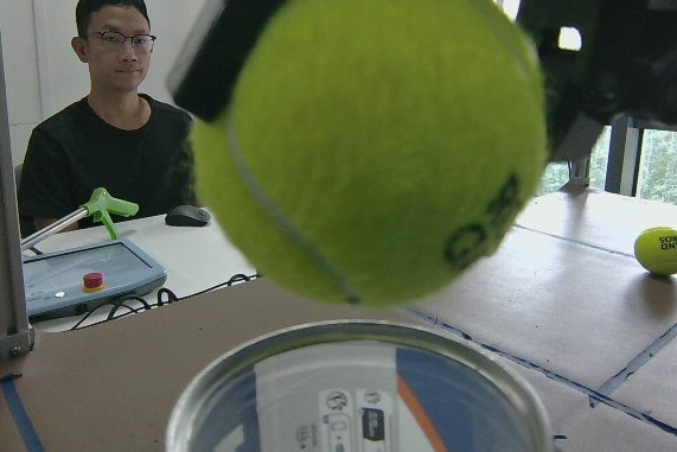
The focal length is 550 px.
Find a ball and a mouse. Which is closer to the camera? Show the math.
Ball: at (372, 158), depth: about 13.6 cm
Mouse: at (185, 215), depth: about 129.6 cm
Depths: 13.6 < 129.6
Answer: ball
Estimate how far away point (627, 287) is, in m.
0.714
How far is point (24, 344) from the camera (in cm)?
52.6
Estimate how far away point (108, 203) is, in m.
1.159
